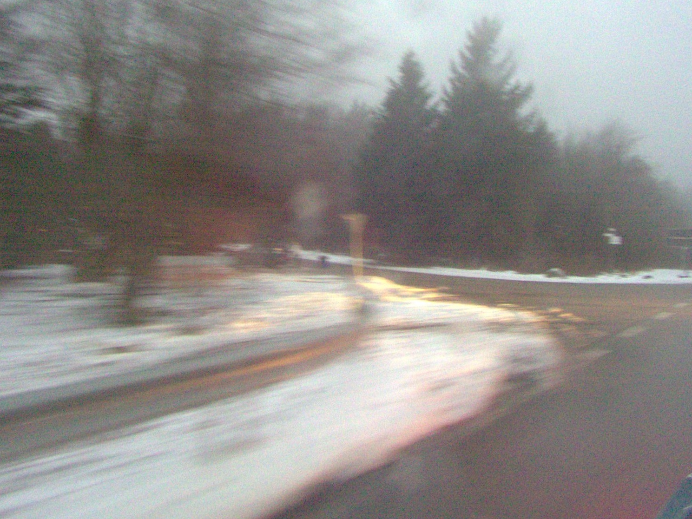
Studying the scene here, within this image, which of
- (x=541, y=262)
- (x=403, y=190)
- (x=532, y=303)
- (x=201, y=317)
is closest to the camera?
(x=201, y=317)

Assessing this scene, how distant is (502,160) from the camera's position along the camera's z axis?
125 feet

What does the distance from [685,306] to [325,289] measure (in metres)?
9.47

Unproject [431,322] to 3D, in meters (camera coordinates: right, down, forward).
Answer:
(1.65, 1.18, 9.09)

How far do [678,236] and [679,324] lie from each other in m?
29.9

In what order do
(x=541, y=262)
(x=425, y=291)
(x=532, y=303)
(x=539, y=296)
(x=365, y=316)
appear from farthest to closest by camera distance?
(x=541, y=262) → (x=425, y=291) → (x=539, y=296) → (x=532, y=303) → (x=365, y=316)

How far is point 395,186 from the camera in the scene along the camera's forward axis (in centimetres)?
3944

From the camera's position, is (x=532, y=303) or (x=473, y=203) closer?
(x=532, y=303)

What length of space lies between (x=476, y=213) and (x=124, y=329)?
111ft

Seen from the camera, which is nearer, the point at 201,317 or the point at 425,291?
the point at 201,317

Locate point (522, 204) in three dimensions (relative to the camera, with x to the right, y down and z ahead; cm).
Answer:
(1432, -434, 3783)

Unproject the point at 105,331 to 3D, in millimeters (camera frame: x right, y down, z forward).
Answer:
(-3691, 1057, 7008)

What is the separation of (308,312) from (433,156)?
99.3 ft

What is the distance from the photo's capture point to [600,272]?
28016 mm

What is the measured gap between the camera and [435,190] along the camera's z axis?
121ft

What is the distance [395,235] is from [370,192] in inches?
160

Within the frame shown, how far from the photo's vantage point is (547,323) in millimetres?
9079

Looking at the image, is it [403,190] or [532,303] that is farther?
[403,190]

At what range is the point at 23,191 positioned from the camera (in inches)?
655

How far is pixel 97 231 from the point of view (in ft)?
26.5

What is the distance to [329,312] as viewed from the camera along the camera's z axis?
32.0 ft

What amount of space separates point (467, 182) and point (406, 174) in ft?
17.2

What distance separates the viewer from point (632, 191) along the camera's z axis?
138 feet
